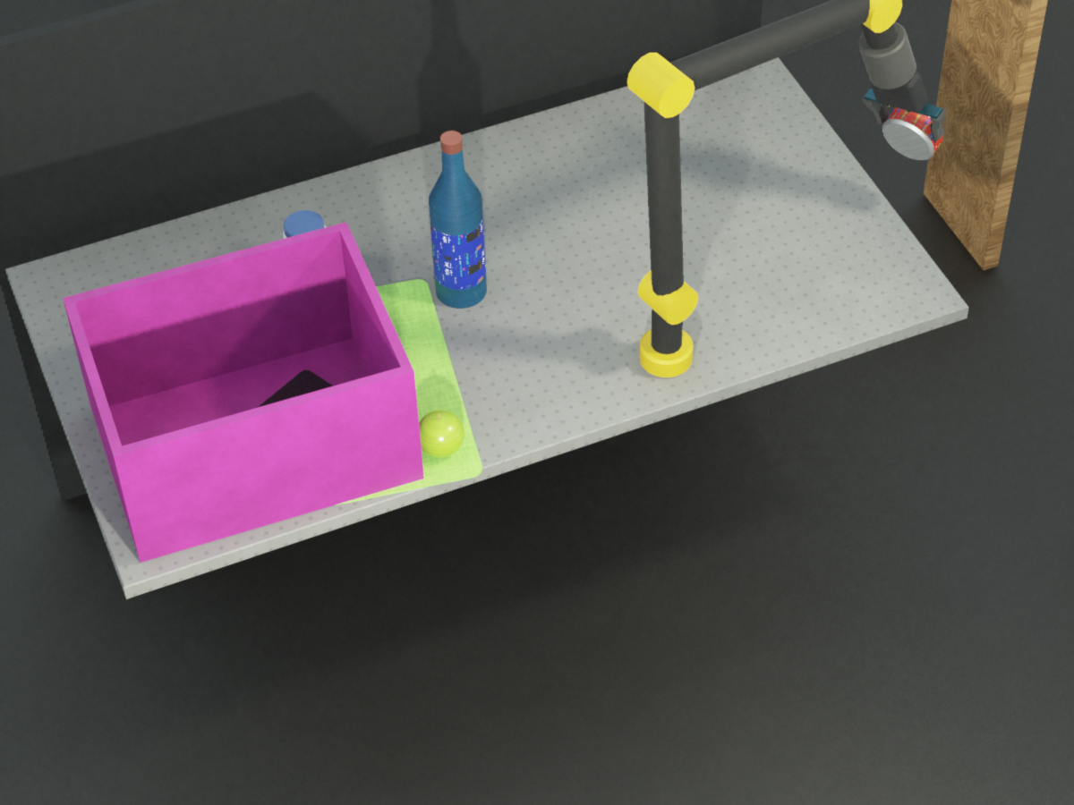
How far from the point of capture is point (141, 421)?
3.178 m

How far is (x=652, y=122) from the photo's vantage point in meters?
2.863

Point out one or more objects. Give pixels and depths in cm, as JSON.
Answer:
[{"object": "can", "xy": [910, 134], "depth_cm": 325.8}]

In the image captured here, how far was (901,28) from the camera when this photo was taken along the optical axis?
3.130 m

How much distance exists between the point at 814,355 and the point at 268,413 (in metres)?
0.824

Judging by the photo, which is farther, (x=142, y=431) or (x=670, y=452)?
(x=670, y=452)

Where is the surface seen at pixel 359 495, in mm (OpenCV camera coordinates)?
(-242, 126, 3078)

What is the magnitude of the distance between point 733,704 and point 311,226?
1020mm

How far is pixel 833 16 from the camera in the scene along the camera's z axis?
9.852 ft

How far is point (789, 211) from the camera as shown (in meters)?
3.440

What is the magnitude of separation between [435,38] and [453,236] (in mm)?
424

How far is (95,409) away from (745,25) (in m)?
1.326

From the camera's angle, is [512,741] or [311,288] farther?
[512,741]

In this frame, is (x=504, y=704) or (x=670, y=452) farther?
(x=670, y=452)

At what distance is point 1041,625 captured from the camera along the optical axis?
3664 millimetres

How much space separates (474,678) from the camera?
3619mm

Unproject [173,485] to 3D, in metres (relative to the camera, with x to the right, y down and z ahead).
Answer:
(-0.472, 0.107, 2.930)

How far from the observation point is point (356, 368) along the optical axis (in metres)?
3.236
